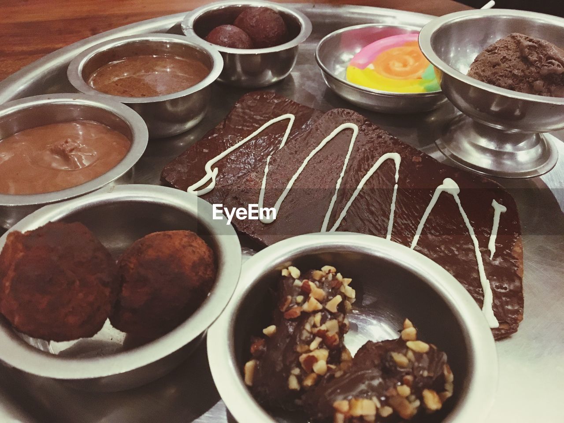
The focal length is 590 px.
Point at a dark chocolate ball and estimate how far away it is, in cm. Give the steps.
Position in the image: (263, 26)
Edge pixels: (239, 14), (287, 38)
Size in pixels = sqrt((287 - 239)^2 + (38 - 14)^2) = 54 px
Real size ≈ 3.2 cm
Depth = focal length * real size / size in pixels = 590 * 3.2 / 54 = 35.0 cm
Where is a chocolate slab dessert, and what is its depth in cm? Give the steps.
Position in the image: (362, 194)
Edge pixels: (204, 137), (520, 253)
Size in pixels = sqrt((520 - 204)^2 + (253 - 137)^2) = 337 px
Real size ≈ 16.1 cm
Depth = focal length * real size / size in pixels = 590 * 16.1 / 337 = 28.2 cm
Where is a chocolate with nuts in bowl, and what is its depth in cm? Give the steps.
Position in the image: (300, 336)
Edge pixels: (267, 404), (334, 268)
Size in pixels = sqrt((334 - 267)^2 + (404 - 268)^2) = 152 px
Real size ≈ 5.4 cm
Depth = focal length * real size / size in pixels = 590 * 5.4 / 152 = 21.0 cm
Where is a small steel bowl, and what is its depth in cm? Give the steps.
Position in the image: (159, 106)
Edge pixels: (74, 57), (209, 94)
Size in pixels = sqrt((209 - 74)^2 + (94 - 57)^2) = 140 px
Real size ≈ 7.5 cm
Depth = focal length * real size / size in pixels = 590 * 7.5 / 140 = 31.6 cm
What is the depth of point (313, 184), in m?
0.283
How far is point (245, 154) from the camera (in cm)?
30.1
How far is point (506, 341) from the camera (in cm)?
24.2
